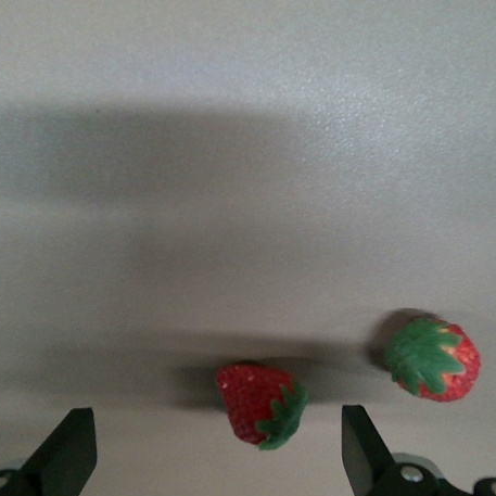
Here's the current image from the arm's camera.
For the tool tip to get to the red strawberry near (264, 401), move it 17 millimeters to the right, 9 millimeters up and 6 millimeters back.
